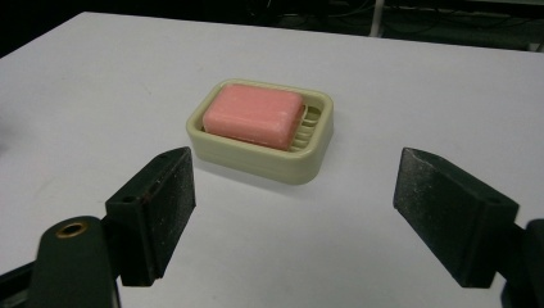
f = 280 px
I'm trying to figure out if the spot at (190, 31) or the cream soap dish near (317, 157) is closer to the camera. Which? The cream soap dish near (317, 157) sits closer.
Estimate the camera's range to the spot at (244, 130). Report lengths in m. 0.227 metres or so.
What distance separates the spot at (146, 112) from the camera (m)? Looks like 0.322 metres.
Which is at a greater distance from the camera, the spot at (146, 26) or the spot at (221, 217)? The spot at (146, 26) is more distant.
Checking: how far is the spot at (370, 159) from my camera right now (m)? Somewhere near 0.241 metres.
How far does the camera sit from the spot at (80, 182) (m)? It's roughly 0.264 metres from the lens.
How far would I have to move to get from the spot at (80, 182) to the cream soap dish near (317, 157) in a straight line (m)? They're about 0.224 metres apart.
